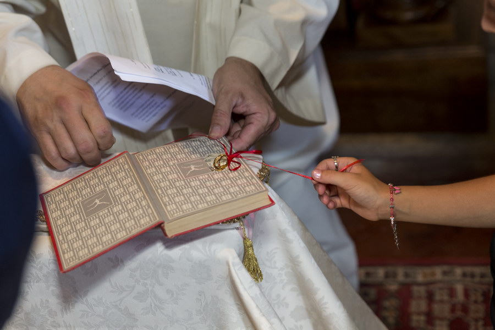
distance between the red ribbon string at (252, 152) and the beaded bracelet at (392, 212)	19.8 cm
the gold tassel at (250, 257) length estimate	7.8 cm
